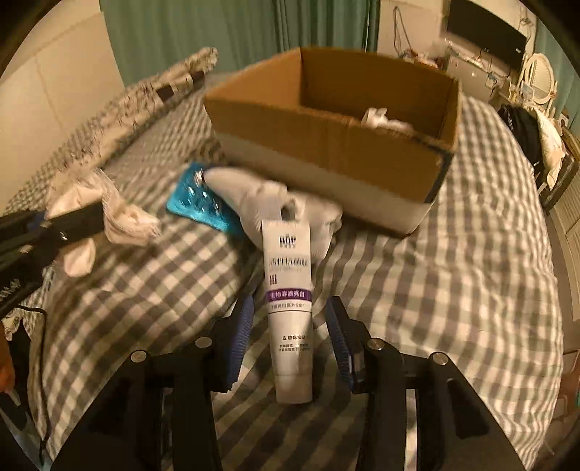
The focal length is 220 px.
white tube in frame ... yes
